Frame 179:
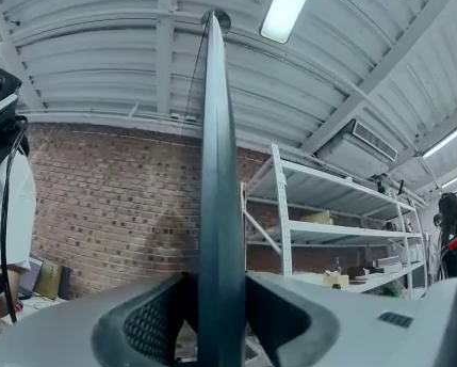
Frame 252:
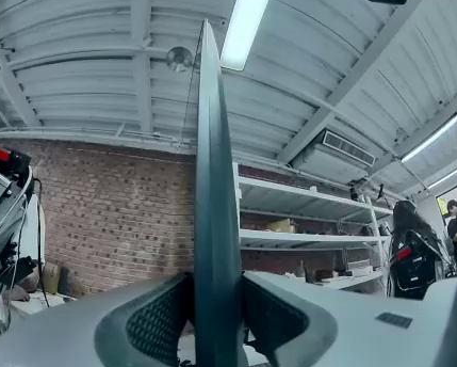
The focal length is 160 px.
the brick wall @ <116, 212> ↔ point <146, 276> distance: 0.7 m
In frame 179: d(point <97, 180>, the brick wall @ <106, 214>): 0.4 m
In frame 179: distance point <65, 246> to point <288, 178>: 1.9 m
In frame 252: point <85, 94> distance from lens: 1.4 m
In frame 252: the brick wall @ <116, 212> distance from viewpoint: 1.4 m
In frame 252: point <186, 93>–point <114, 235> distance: 1.7 m
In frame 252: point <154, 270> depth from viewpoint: 1.3 m
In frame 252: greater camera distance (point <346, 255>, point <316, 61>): point <346, 255>
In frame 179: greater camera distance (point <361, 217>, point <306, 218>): point <361, 217>
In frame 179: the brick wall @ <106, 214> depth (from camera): 1.1 m
